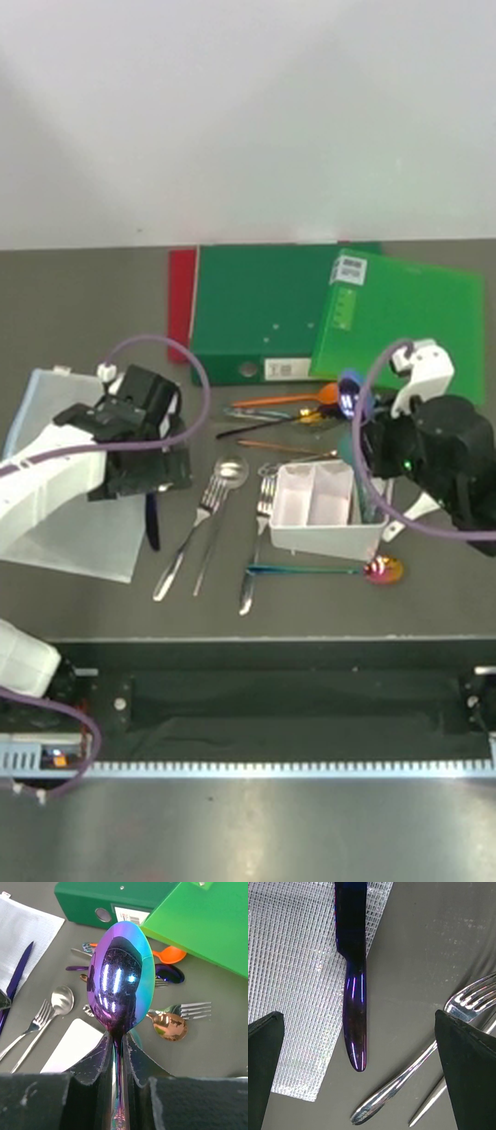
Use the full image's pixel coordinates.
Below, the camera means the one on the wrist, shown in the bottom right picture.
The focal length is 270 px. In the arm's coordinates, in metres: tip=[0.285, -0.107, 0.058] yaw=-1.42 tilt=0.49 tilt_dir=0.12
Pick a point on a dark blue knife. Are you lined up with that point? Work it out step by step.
Dark blue knife: pixel (354, 1003)
Where the gripper would land: (358, 989)
Error right in the image ≈ -0.003 m
Error up in the image ≈ -0.011 m
Image right, in the arm's axes = (cos(yaw), sin(yaw)) = (cos(-1.42), sin(-1.42)) = (0.150, -0.989)
Image up, in the arm's axes = (-sin(yaw), cos(yaw)) = (0.989, 0.150)
Move = error right * image right + error up * image up = -0.003 * (0.150, -0.989) + (-0.011) * (0.989, 0.150) = (-0.011, 0.001) m
Goal = tip + move = (0.285, -0.107) + (-0.011, 0.001) = (0.274, -0.106) m
Length of the move = sqrt((-0.011)^2 + 0.001^2) = 0.011 m
Lined up (within 0.02 m)? 0.011 < 0.02, so yes
